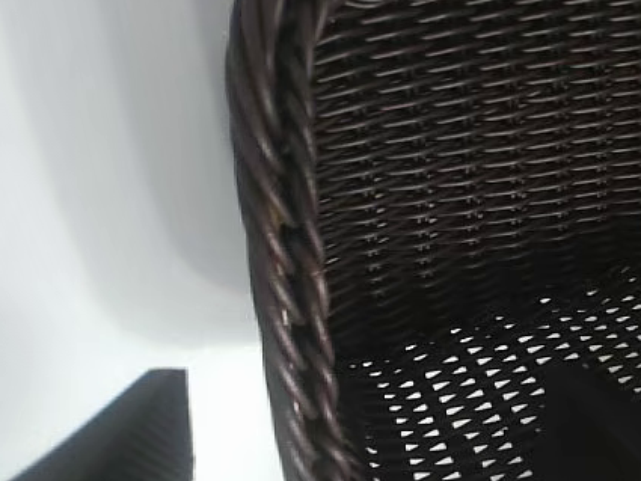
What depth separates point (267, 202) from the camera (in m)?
0.15

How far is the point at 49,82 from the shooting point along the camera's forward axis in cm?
22.3

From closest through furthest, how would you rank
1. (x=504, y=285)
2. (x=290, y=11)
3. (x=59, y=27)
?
(x=290, y=11) < (x=59, y=27) < (x=504, y=285)

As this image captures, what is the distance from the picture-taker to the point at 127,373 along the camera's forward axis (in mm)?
256

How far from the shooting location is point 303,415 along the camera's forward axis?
0.17m

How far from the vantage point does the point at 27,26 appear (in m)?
0.22

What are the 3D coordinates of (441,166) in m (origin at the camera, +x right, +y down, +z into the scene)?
(0.042, -0.026, 0.268)

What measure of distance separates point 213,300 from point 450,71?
10.9cm

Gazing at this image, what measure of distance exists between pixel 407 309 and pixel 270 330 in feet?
0.43

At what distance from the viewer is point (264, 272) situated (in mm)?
155

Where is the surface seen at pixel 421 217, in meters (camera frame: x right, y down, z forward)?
(0.036, -0.008, 0.273)

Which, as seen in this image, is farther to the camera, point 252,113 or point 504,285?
point 504,285

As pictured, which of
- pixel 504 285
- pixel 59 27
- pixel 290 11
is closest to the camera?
pixel 290 11

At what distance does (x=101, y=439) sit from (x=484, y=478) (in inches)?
6.79

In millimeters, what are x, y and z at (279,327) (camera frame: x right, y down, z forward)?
(-8, 18, 158)

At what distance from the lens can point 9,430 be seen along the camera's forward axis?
0.817ft

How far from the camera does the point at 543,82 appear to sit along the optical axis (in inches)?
10.76

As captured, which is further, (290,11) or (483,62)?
(483,62)

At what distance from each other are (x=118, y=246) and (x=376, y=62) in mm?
99

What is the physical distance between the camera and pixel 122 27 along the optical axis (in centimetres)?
22.4

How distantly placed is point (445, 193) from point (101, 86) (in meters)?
0.12

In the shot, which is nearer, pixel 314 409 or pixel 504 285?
pixel 314 409

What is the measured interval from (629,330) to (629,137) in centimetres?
7.5
